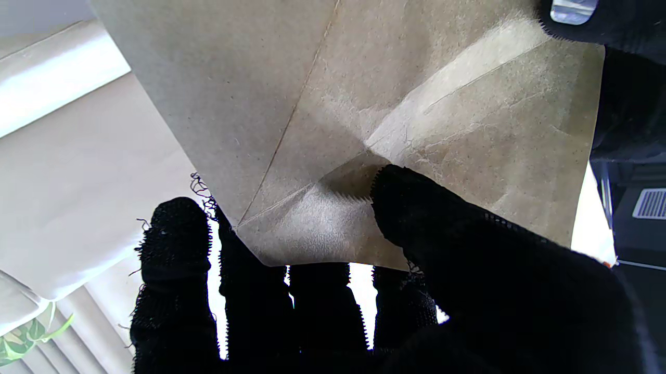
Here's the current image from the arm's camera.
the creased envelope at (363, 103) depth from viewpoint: 9.5 cm
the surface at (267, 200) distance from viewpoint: 9.4 cm
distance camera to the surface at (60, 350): 38.1 cm
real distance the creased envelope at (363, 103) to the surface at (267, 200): 4.5 cm
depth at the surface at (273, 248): 9.7 cm
